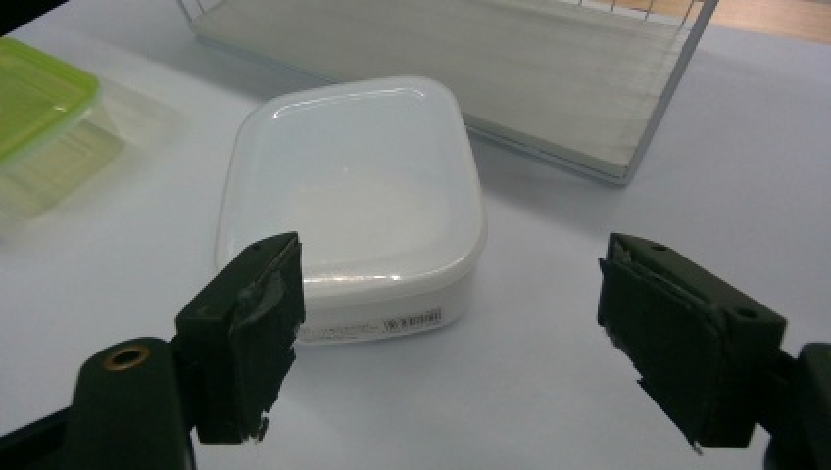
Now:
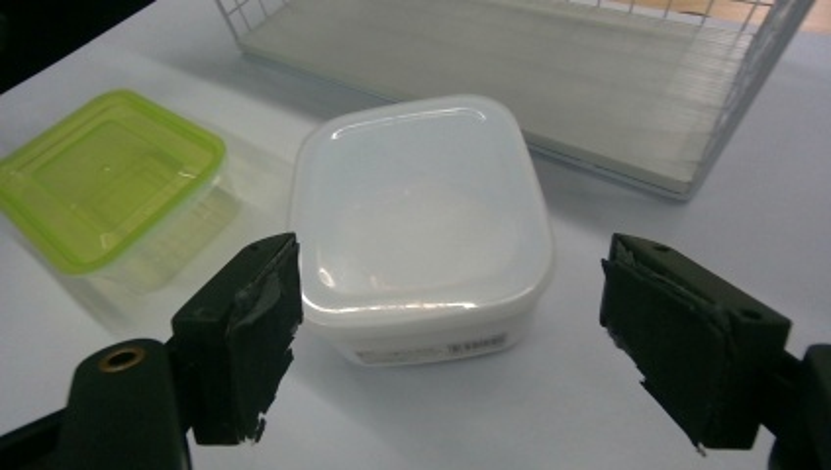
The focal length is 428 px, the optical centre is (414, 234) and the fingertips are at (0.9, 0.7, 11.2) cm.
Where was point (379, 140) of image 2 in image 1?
[320, 118]
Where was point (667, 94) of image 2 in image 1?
[610, 84]
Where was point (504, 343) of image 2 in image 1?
[441, 320]
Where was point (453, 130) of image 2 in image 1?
[394, 110]
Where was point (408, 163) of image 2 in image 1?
[347, 141]
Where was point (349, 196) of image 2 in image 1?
[287, 173]
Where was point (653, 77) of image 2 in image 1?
[597, 67]
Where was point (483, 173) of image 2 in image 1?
[420, 151]
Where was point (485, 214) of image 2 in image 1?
[419, 189]
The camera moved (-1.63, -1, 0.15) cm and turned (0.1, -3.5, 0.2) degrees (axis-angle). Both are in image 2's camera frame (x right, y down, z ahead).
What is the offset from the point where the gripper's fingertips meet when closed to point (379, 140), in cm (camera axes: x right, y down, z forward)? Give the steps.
In image 1: (320, 118)
Lens distortion: small
Without the rotation = (320, 118) rotated by (-0.1, 3.5, -0.2) degrees = (347, 120)
Disparity in x = 347 − 379 = -32 px
Pixels from centre = 347 − 414 = -67 px
Depth = (focal length × move right − pixels from centre × move ahead) ÷ disparity = (428 × (-1.63) − (-67) × 0.15) ÷ (-32) = (-697.64 − (-10.05)) ÷ (-32) = -687.59 ÷ (-32) = 21.5 cm
Right of the camera = (x − centre x) × depth ÷ focal length = (379 − 414) × 21.5 ÷ 428 = -1.8 cm
Down from the camera = (y − centre y) × depth ÷ focal length = (140 − 234) × 21.5 ÷ 428 = -4.7 cm
From the fingertips = (right, down, depth) − fingertips = (-1.8, -4.7, 21.5) − (0.9, 0.7, 11.2) = (-2.7, -5.4, 10.3) cm
Between the fingers? no
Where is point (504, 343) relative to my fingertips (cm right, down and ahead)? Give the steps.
In image 1: (441, 320)
Lens distortion: small
Without the rotation = (441, 320) rotated by (-0.1, 3.5, -0.2) degrees = (468, 321)
Disparity in x = 468 − 504 = -36 px
Pixels from centre = 468 − 414 = 54 px
Depth = (focal length × move right − pixels from centre × move ahead) ÷ disparity = (428 × (-1.63) − 54 × 0.15) ÷ (-36) = (-697.64 − 8.1) ÷ (-36) = -705.74 ÷ (-36) = 19.6 cm
Right of the camera = (x − centre x) × depth ÷ focal length = (504 − 414) × 19.6 ÷ 428 = 4.1 cm
Down from the camera = (y − centre y) × depth ÷ focal length = (343 − 234) × 19.6 ÷ 428 = 5.0 cm
From the fingertips = (right, down, depth) − fingertips = (4.1, 5.0, 19.6) − (0.9, 0.7, 11.2) = (3.2, 4.3, 8.4) cm
Between the fingers? no
